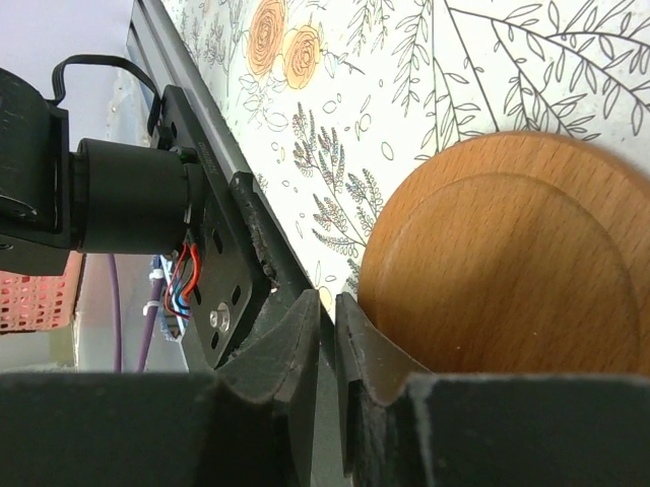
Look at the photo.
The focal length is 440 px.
Range to the surface at (327,370)? [inches] Answer: The surface at (327,370) appears at a camera distance of 6.4 in.
Estimate the real-world distance between the surface at (115,271) and the surface at (589,240). [inches] Answer: Taking depth into account, the surface at (115,271) and the surface at (589,240) are 17.6 in apart.
Range to the surface at (405,182)? [inches] Answer: The surface at (405,182) sits 5.0 in from the camera.
